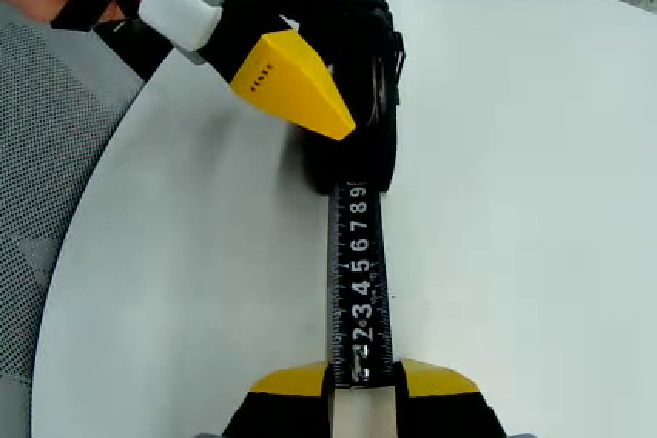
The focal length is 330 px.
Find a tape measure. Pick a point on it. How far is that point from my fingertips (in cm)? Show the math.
Where the fingertips would meet: pixel (364, 358), depth ≈ 12.5 cm
Tape measure: pixel (361, 347), depth ≈ 11.6 cm
Forward = object depth - fingertip depth = 11.6 - 12.5 = -0.9 cm
Right of the fingertips ≈ -0.2 cm
Down from the fingertips ≈ -1.0 cm
Straight-line distance = sqrt(forward^2 + right^2 + down^2) = sqrt((-0.9)^2 + (-0.2)^2 + (-1.0)^2) = 1.4 cm
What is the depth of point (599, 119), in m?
0.195
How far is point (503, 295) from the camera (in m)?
0.137
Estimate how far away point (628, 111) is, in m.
0.200
